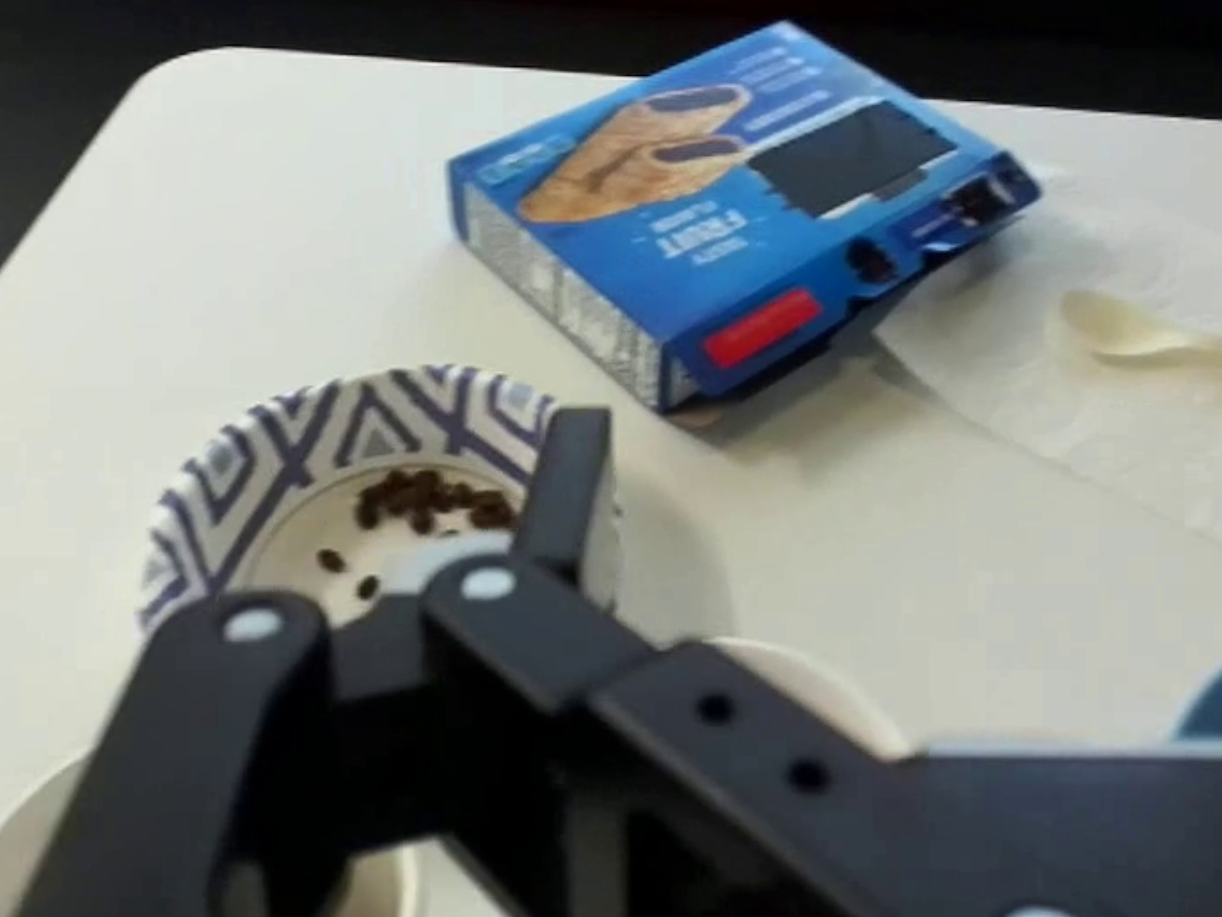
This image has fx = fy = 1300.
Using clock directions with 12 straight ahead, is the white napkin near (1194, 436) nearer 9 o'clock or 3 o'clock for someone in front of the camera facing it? 9 o'clock
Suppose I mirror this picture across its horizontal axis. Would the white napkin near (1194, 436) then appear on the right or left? right
